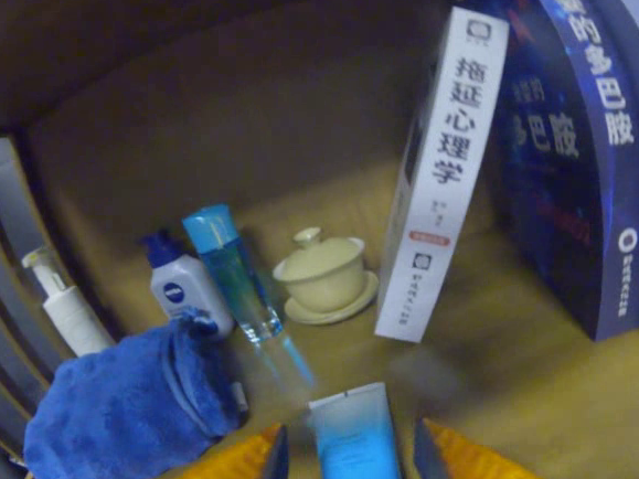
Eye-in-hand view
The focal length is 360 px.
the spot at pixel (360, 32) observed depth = 31.7 centimetres
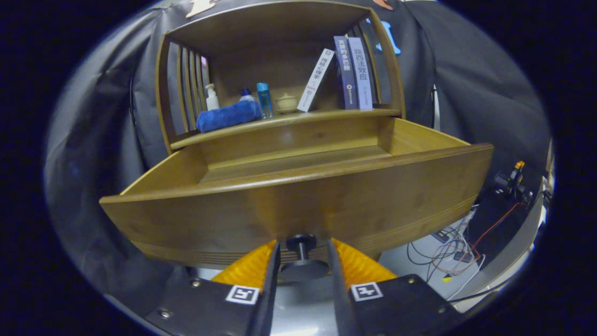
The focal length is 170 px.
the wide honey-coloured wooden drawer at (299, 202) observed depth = 12.2 centimetres
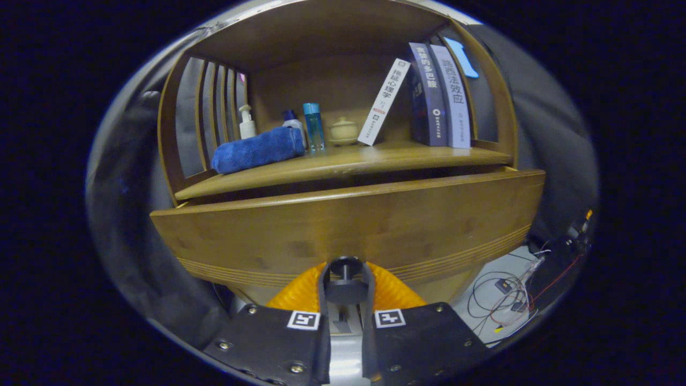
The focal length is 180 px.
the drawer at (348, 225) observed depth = 12.3 centimetres
